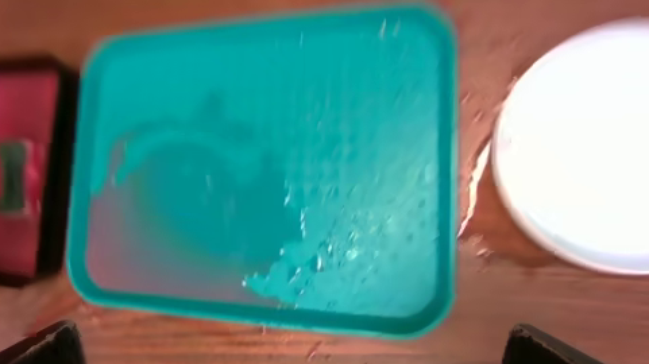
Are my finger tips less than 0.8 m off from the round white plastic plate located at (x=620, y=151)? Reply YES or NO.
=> YES
